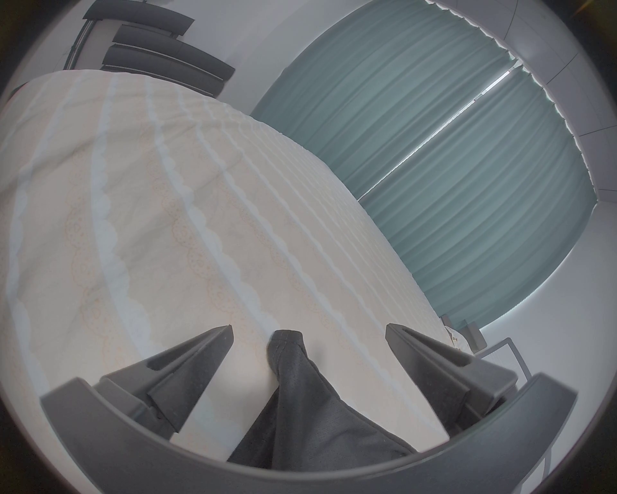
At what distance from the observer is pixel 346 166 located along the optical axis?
1309mm

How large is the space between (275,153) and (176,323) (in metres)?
0.451

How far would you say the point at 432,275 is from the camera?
1.189m

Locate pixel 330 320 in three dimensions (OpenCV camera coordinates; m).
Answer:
(0.026, 0.084, 0.183)

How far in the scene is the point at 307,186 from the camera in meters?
0.434

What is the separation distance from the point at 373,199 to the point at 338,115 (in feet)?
2.722

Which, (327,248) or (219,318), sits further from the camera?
(327,248)

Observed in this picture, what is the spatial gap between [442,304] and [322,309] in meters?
1.635

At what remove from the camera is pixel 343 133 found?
1.258 metres

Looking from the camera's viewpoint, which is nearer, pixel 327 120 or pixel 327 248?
pixel 327 248

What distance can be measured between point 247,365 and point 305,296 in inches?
3.76

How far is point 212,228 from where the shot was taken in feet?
0.462

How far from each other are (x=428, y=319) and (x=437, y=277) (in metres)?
0.765

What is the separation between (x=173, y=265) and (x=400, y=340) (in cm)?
14.9

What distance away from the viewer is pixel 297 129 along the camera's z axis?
1.429 m

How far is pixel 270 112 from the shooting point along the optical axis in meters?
1.507

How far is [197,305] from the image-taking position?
9.6 cm

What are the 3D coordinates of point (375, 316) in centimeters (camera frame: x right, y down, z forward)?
(11.9, 12.2, 26.8)

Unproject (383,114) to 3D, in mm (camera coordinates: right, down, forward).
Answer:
(624, -1099, 1074)

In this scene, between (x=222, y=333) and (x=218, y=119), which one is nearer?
(x=222, y=333)

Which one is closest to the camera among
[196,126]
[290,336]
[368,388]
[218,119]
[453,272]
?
[290,336]

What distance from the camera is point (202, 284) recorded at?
4.22 inches

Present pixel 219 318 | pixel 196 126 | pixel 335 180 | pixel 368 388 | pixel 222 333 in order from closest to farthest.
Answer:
1. pixel 222 333
2. pixel 219 318
3. pixel 368 388
4. pixel 196 126
5. pixel 335 180
